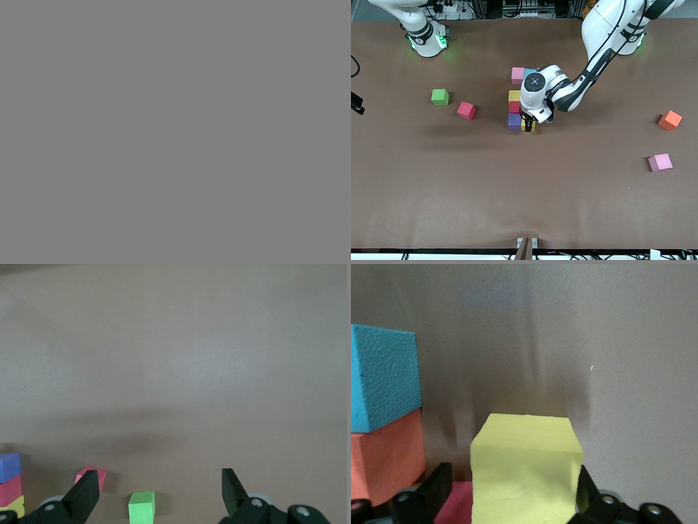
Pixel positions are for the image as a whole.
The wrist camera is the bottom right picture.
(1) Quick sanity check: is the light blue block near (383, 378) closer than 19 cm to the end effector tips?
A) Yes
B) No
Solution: A
